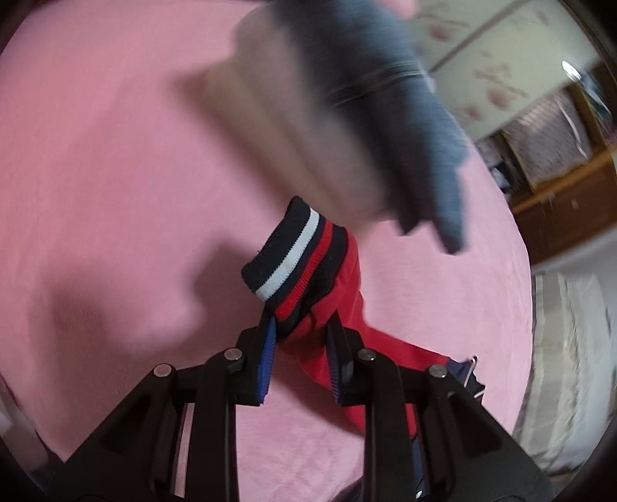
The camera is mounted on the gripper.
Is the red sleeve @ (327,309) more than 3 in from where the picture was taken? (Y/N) Y.
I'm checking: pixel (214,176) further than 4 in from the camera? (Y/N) Y.
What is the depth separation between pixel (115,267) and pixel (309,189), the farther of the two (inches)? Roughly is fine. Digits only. 4
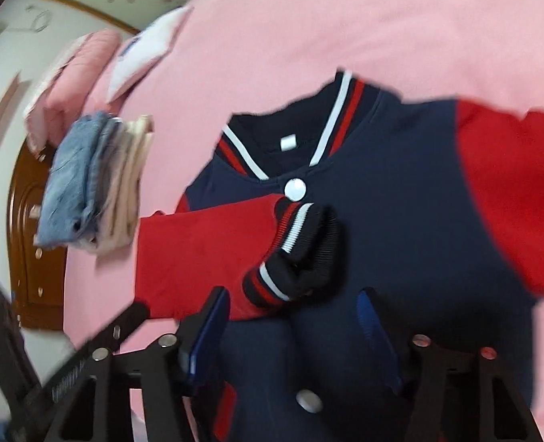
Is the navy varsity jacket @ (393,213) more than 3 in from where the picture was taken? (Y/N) Y.
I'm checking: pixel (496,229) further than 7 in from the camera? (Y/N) N.
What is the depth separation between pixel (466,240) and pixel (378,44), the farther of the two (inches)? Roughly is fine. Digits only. 2
